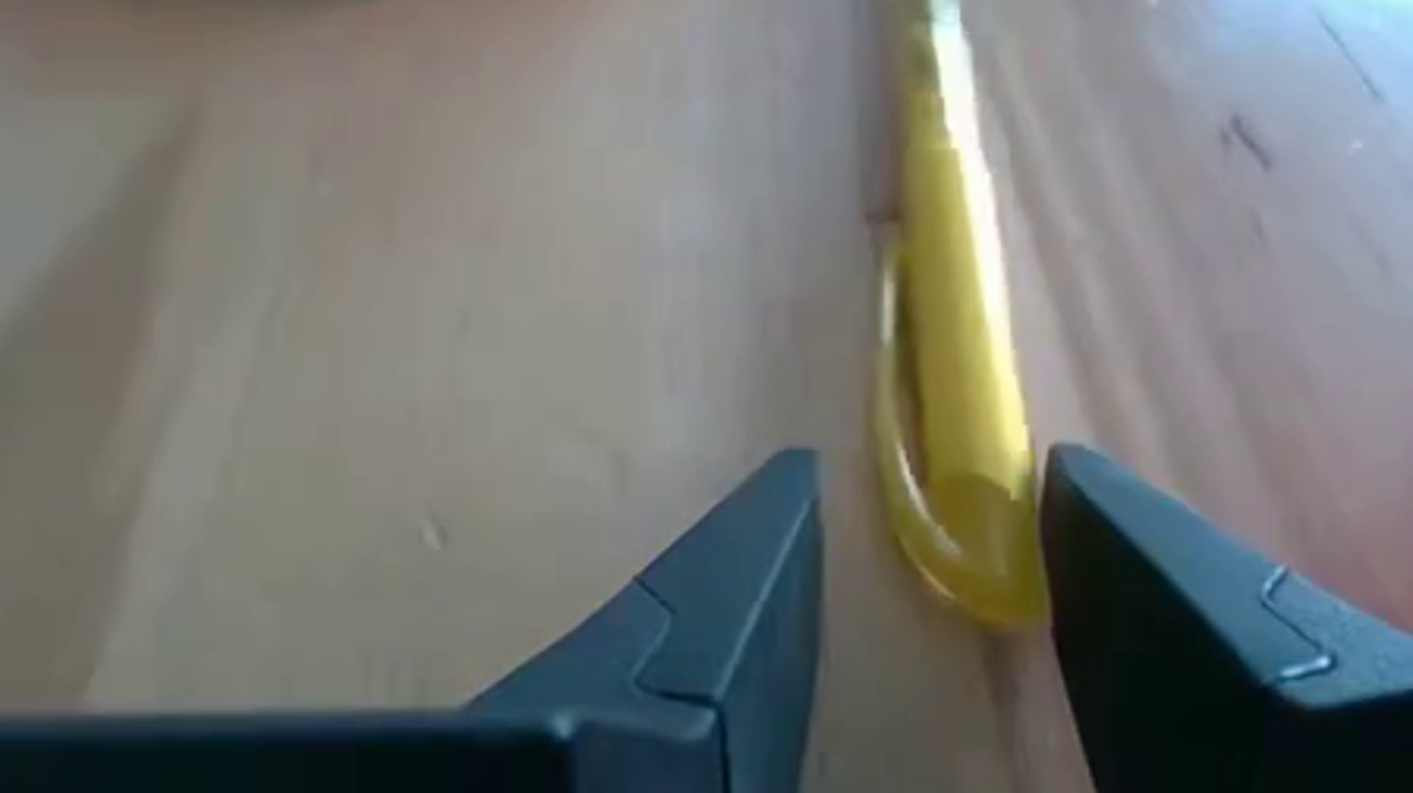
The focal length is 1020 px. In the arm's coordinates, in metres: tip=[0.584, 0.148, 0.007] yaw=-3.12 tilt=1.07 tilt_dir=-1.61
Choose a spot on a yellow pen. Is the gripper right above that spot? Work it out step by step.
Yellow pen: at (958, 489)
Going straight down, the gripper lands at: (923, 489)
Offset right in the image: about 0.002 m
Offset up in the image: about -0.003 m
Image right, in the arm's axes = (cos(yaw), sin(yaw)) = (cos(-3.12), sin(-3.12)) = (-1.000, -0.022)
Image up, in the arm's axes = (-sin(yaw), cos(yaw)) = (0.022, -1.000)
Move = offset right * image right + offset up * image up = 0.002 * (-1.000, -0.022) + (-0.003) * (0.022, -1.000) = (-0.002, 0.003) m
Goal = tip + move = (0.584, 0.148) + (-0.002, 0.003) = (0.582, 0.151) m
Length of the move = sqrt((-0.002)^2 + 0.003^2) = 0.004 m
Lined up (within 0.02 m)? 0.004 < 0.02, so yes
